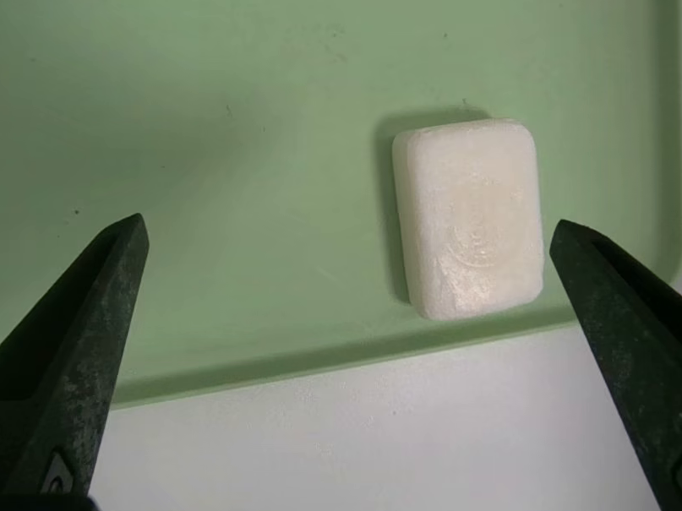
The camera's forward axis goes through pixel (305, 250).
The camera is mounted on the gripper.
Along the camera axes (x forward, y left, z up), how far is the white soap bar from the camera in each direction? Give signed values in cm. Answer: [23.5, -6.9, 3.0]
